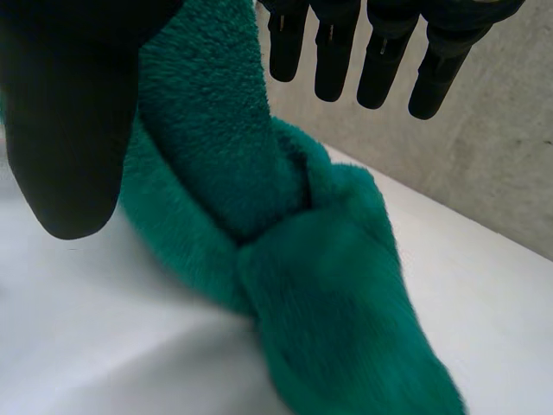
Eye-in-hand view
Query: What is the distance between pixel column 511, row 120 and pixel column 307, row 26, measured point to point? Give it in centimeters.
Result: Best guess: 47.5 centimeters.
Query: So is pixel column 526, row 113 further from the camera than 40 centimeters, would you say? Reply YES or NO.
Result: YES
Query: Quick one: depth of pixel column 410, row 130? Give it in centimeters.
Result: It's 67.3 centimeters away.
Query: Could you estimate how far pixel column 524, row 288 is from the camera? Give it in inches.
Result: 16.3 inches, roughly.
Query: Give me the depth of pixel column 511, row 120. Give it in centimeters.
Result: Looks like 56.6 centimeters.
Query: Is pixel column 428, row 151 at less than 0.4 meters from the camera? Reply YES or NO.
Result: NO
